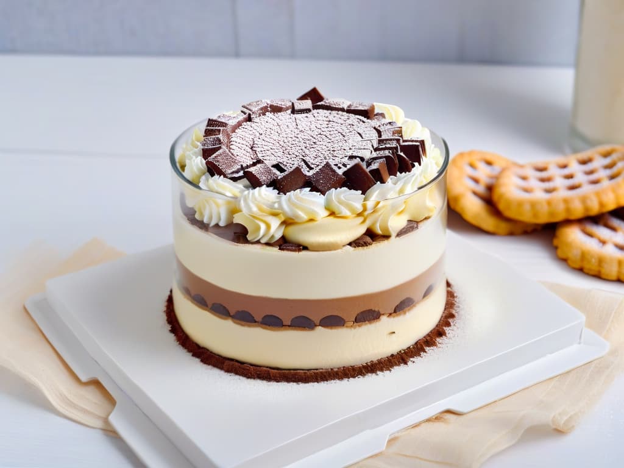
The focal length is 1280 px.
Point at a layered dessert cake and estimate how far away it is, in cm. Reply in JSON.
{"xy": [309, 237], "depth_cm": 62.0}
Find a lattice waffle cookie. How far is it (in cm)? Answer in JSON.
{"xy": [478, 192], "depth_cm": 83.0}
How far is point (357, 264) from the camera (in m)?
0.63
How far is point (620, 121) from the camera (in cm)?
87.7
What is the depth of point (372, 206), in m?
0.62
